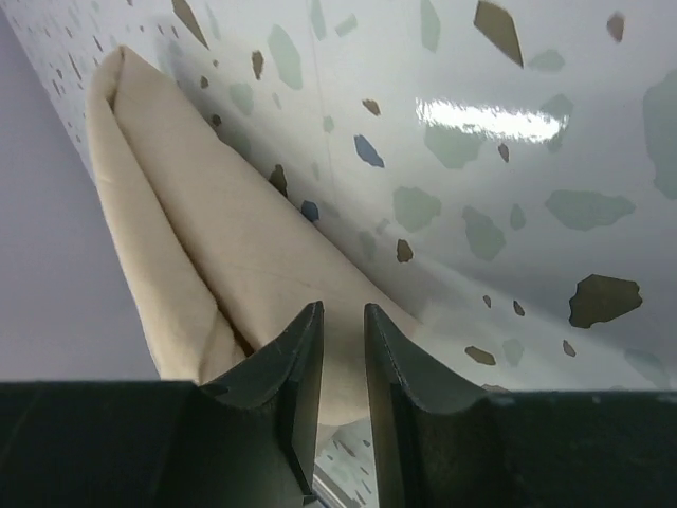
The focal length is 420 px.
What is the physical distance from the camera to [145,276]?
0.158 m

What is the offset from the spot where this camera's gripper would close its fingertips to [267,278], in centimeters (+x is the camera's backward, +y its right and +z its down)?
(-1.2, -3.0, -1.1)

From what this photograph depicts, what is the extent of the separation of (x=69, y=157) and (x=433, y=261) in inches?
26.71

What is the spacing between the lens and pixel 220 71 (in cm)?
20.5

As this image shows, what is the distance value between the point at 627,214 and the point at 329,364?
4.20 inches

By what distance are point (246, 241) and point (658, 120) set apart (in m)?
0.136

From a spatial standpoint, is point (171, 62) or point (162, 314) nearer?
point (162, 314)

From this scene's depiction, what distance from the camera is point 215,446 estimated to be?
0.037 m

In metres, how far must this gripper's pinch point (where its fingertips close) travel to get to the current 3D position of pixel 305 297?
0.019

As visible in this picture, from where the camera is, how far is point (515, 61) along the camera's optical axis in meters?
0.103

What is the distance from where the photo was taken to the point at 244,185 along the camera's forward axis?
0.187 meters

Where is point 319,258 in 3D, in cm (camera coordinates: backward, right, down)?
(-17.5, -1.1, -0.1)

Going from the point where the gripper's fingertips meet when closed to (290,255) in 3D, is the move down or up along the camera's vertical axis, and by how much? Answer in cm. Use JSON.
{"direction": "up", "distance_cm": 2.0}

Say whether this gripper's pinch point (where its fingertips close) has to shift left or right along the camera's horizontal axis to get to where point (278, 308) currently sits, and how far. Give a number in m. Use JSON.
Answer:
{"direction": "left", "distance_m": 0.024}

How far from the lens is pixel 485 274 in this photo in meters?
0.145

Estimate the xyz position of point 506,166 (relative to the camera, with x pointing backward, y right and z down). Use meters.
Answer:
(-0.119, 0.046, -0.027)

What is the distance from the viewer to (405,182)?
15.1 centimetres

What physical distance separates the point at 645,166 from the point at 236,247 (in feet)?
0.442

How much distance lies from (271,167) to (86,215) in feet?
1.992

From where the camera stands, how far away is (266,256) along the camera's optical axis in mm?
167

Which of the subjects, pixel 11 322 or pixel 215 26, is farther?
pixel 11 322

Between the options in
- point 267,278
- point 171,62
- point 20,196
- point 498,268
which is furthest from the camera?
point 20,196

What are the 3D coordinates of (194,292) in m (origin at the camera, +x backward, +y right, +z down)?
(-0.158, -0.058, 0.012)

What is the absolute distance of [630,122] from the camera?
0.300 ft

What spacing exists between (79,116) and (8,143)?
0.196 metres

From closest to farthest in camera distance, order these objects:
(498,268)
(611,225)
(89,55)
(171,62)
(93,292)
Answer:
(611,225)
(498,268)
(171,62)
(89,55)
(93,292)

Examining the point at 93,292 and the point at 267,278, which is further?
the point at 93,292
